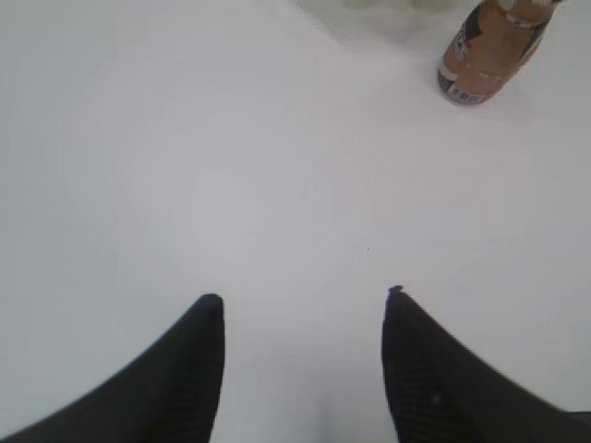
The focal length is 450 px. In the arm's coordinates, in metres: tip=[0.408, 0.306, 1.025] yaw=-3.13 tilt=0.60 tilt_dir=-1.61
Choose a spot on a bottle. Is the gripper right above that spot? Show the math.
Bottle: at (497, 41)
Where the gripper would land: (287, 318)
Error right in the image: about 0.144 m
Error up in the image: about 0.193 m
Image right, in the arm's axes = (cos(yaw), sin(yaw)) = (cos(-3.13), sin(-3.13)) = (-1.000, -0.012)
Image up, in the arm's axes = (-sin(yaw), cos(yaw)) = (0.012, -1.000)
Move = error right * image right + error up * image up = 0.144 * (-1.000, -0.012) + 0.193 * (0.012, -1.000) = (-0.142, -0.195) m
Target = tip + move = (0.408, 0.306) + (-0.142, -0.195) = (0.266, 0.111) m
Length of the move = sqrt((-0.142)^2 + (-0.195)^2) = 0.241 m
Lined up (within 0.02 m)? 0.241 >= 0.02, so no
